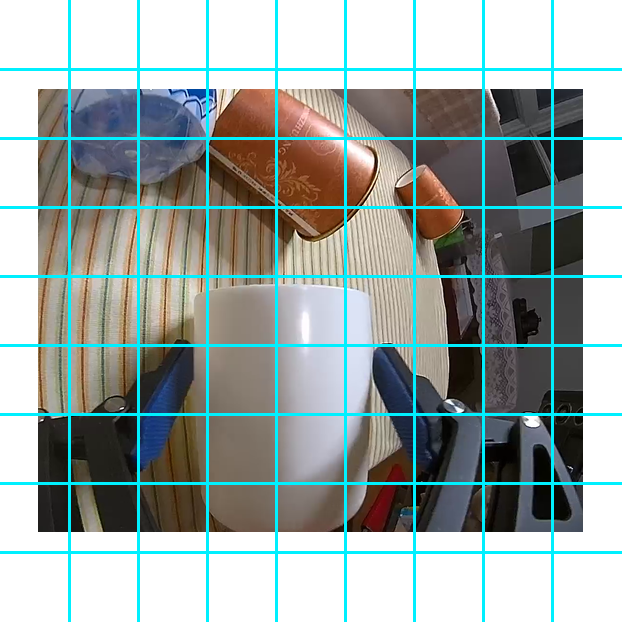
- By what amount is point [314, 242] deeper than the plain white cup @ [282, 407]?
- 12.4 centimetres.
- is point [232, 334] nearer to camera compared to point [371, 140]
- Yep.
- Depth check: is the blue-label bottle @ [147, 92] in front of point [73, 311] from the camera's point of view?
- Yep.
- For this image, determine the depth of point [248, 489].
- 8.6 centimetres.
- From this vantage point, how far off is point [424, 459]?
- 7.0 centimetres.
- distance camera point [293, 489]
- 8.6 centimetres.
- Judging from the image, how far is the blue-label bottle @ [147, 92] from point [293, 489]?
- 13.7 centimetres.
